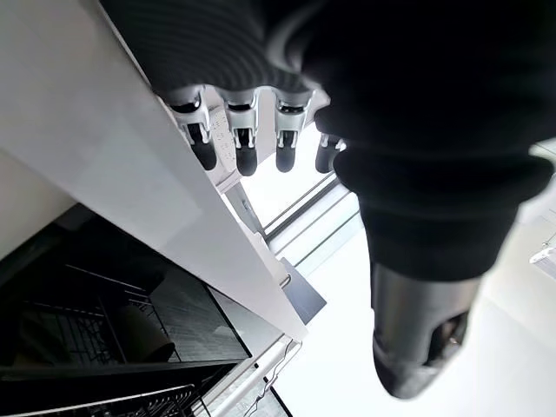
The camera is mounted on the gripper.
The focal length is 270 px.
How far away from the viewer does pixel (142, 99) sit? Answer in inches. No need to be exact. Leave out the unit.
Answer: 4
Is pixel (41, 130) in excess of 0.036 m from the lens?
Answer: Yep.
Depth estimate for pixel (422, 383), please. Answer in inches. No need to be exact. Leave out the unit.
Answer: 4
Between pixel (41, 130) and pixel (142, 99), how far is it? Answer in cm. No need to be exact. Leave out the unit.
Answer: 3
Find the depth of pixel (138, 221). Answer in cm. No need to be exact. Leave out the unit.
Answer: 13
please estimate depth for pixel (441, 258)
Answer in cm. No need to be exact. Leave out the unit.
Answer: 6
